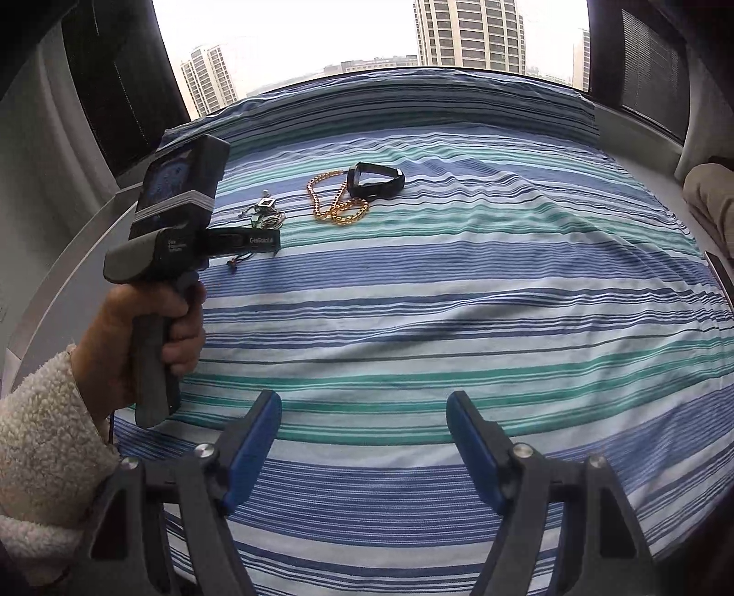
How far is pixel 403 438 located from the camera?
16.5cm

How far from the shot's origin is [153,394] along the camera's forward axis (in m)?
0.15

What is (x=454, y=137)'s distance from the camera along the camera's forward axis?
0.44 metres

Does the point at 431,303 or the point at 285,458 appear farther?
the point at 431,303

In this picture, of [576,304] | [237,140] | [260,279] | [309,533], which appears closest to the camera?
[309,533]

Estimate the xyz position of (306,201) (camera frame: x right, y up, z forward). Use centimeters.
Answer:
(-7.8, 15.6, 35.6)

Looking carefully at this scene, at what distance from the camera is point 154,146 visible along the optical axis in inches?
24.76

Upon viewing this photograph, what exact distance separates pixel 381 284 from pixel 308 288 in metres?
0.07

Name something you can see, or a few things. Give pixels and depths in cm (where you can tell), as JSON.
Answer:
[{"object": "fleece sleeve", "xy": [51, 440]}, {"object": "amber necklace", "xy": [340, 202]}, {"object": "watch", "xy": [376, 180], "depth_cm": 35.8}]

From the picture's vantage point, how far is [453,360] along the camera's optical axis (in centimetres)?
19.1

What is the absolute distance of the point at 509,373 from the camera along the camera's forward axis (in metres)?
0.18

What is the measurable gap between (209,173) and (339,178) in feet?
0.86

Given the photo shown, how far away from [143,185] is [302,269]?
0.18m

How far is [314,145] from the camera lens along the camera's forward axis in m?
0.51

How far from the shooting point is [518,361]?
18.0 centimetres

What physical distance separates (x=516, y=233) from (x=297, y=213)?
265 millimetres

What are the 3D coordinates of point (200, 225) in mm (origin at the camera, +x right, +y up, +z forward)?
(-109, 61, 159)

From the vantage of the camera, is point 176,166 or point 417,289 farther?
point 417,289
